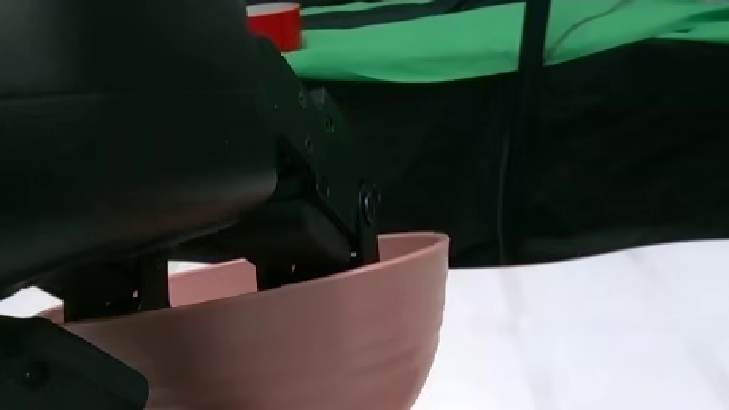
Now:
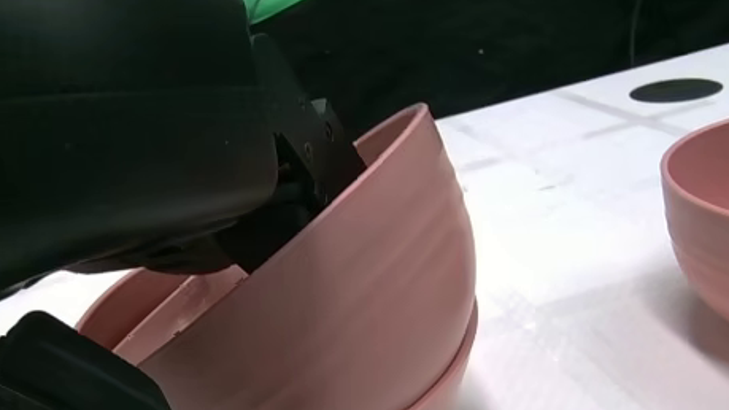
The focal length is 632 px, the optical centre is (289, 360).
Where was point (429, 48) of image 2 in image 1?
out of view
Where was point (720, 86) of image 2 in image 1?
out of view
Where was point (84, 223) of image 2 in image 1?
on the gripper
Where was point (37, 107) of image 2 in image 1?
on the gripper
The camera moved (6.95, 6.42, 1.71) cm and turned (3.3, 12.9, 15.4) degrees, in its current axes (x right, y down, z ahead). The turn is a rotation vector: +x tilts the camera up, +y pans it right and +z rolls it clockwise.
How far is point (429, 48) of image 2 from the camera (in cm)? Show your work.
Same point in image 1: out of view, so can't triangulate
Estimated depth ≈ 73.6 cm
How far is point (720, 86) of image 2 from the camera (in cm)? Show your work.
Same point in image 1: out of view, so can't triangulate
Estimated depth ≈ 45.2 cm
